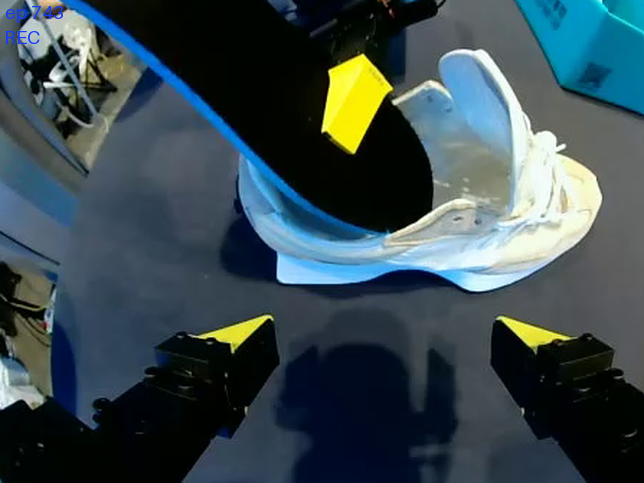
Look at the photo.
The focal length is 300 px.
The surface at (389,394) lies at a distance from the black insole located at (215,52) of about 23.2 cm.
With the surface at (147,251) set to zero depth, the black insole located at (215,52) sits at -19.7 cm.
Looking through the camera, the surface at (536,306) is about 20.6 cm away.
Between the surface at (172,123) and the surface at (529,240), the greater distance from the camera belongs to the surface at (172,123).
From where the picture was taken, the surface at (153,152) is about 31.7 cm away.
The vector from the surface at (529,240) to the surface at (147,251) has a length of 33.7 cm.
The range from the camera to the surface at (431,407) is 19.8 cm.
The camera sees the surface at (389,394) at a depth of 20.7 cm.
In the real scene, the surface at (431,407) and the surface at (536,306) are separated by 12.2 cm, point to point.
